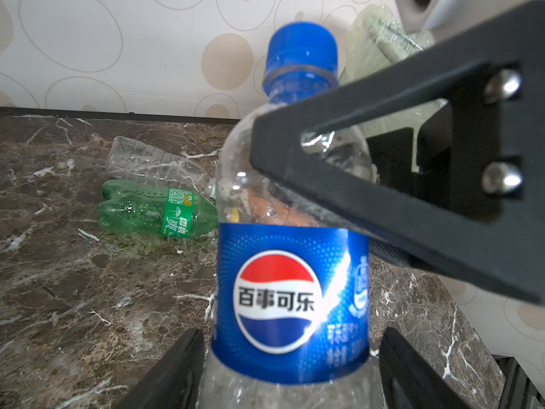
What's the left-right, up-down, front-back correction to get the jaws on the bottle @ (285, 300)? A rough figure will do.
1 mm to the left, then 35 mm up, then 11 mm back.
